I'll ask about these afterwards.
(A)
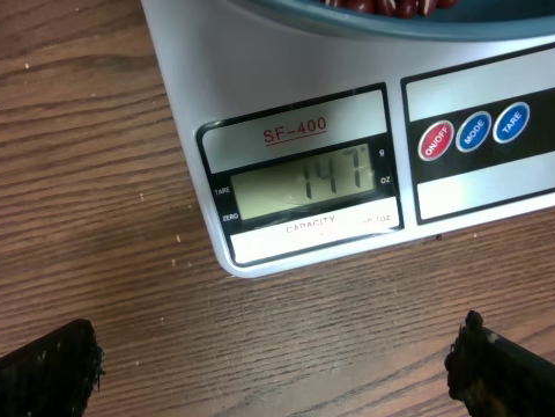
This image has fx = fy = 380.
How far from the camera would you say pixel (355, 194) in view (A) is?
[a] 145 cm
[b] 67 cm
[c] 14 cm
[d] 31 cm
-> [c]
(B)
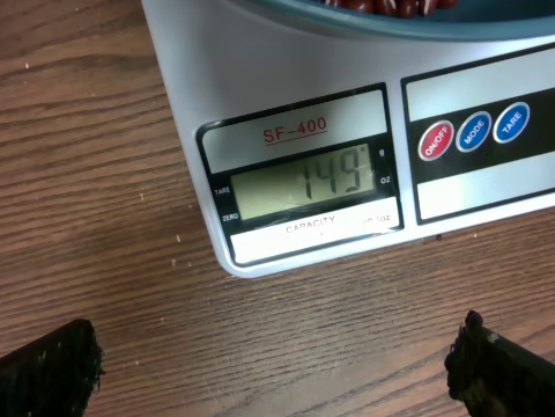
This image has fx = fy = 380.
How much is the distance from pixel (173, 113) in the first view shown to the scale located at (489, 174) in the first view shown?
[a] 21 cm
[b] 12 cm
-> [b]
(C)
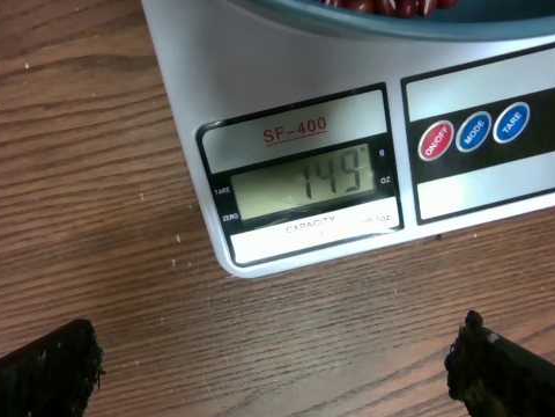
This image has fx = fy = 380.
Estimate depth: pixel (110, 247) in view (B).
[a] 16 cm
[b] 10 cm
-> [a]
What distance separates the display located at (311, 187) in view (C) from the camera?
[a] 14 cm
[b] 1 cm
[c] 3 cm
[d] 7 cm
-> [a]
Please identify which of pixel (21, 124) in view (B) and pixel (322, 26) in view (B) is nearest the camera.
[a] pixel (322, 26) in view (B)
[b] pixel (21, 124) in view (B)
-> [a]
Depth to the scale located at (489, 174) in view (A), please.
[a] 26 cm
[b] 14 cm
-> [b]
